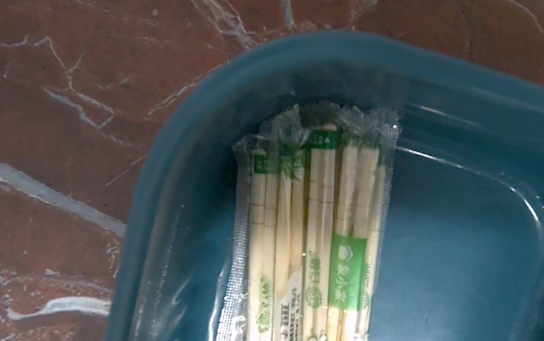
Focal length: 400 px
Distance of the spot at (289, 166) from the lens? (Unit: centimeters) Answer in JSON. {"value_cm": 14}
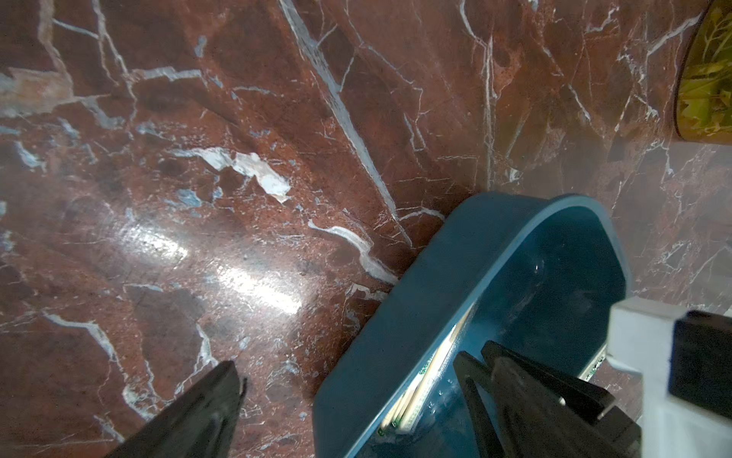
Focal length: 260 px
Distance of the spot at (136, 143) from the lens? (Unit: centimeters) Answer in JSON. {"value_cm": 11}
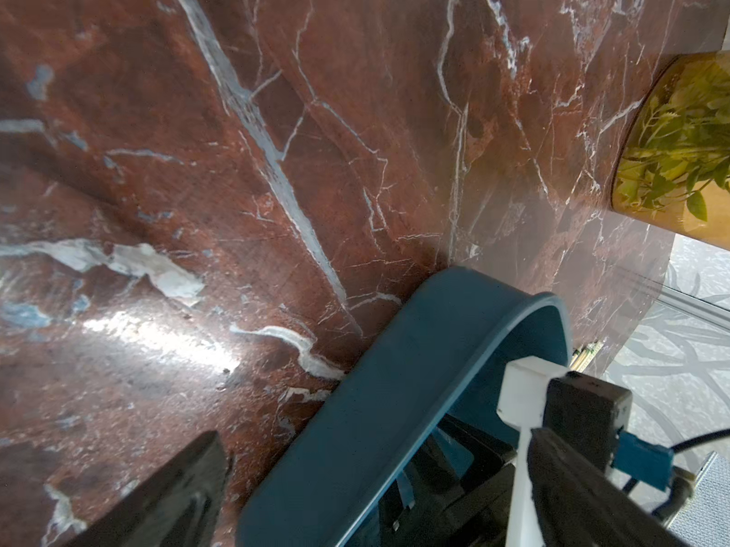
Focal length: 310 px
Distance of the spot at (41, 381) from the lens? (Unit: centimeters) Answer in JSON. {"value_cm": 11}
